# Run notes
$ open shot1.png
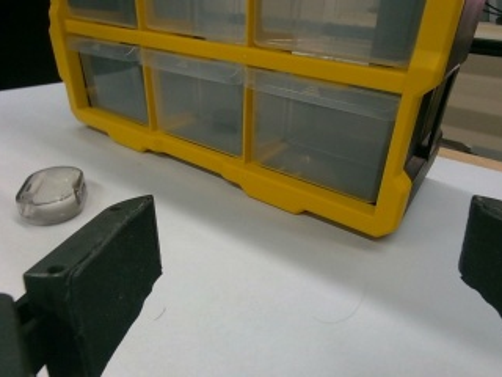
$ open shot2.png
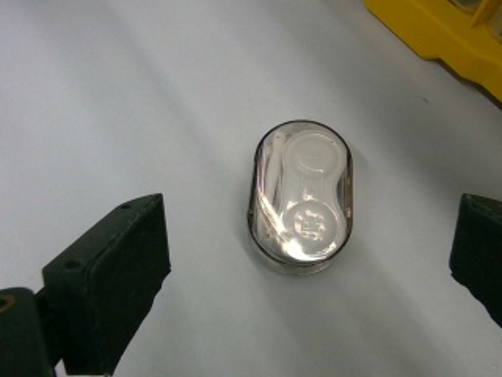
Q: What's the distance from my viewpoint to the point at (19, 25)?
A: about 8 inches
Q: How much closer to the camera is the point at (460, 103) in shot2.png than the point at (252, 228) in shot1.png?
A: 4 inches
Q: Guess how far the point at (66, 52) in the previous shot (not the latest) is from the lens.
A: about 15 inches
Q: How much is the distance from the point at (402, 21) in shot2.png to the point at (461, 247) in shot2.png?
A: about 6 inches
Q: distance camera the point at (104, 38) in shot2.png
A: about 8 inches
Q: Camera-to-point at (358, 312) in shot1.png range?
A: about 7 inches
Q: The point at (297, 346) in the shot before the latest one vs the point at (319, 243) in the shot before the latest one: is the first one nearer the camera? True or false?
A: true
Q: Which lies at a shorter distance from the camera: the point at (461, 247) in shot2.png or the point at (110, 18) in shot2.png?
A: the point at (461, 247) in shot2.png
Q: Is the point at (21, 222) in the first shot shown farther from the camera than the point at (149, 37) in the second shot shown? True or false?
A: true
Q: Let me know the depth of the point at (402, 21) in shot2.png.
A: about 7 inches
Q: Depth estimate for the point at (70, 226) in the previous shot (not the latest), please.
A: about 10 inches
